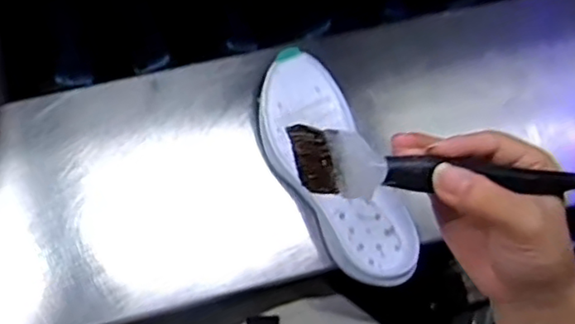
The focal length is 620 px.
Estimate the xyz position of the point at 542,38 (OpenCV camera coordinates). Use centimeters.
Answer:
(26.3, -13.0, 71.4)

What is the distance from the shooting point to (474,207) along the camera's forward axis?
33.0 cm

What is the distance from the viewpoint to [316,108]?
2.049 feet

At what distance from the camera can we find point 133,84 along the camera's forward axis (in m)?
0.619

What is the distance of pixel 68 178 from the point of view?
1.916 feet

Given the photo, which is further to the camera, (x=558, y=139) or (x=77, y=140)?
(x=558, y=139)

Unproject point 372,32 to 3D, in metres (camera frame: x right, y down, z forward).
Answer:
(0.090, -0.143, 0.714)

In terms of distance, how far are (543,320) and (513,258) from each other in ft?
0.155

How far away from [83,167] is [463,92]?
40.6 cm

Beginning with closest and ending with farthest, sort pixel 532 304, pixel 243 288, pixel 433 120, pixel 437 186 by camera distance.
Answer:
pixel 437 186, pixel 532 304, pixel 243 288, pixel 433 120

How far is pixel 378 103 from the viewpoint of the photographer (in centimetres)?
70.7

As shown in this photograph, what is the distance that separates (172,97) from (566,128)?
0.409m

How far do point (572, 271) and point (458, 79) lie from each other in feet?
1.250

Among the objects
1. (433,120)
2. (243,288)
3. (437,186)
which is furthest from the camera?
(433,120)

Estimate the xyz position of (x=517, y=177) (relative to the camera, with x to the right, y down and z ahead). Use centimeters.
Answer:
(11.8, 0.8, 35.1)

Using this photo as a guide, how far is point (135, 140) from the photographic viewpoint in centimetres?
60.3

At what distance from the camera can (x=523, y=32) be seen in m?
0.713

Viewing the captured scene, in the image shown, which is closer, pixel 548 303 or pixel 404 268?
pixel 548 303

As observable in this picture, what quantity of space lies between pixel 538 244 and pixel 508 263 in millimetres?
20

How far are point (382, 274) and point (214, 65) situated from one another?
10.60 inches

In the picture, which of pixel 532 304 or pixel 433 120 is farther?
pixel 433 120

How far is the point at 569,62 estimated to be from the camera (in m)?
0.722

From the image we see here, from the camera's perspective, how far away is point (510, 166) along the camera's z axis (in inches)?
13.71
